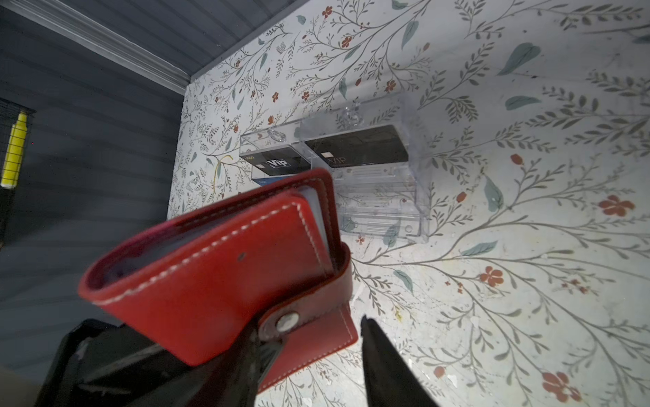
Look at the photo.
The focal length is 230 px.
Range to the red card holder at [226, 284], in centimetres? ~7.2 cm
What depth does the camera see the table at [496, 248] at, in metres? ~0.209 m
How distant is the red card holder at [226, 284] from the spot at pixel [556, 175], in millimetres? ~250 mm
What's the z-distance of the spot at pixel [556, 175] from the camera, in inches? ~7.6 in
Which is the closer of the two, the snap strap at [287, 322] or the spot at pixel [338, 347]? the snap strap at [287, 322]
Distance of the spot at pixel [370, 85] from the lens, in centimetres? ~30.2 cm
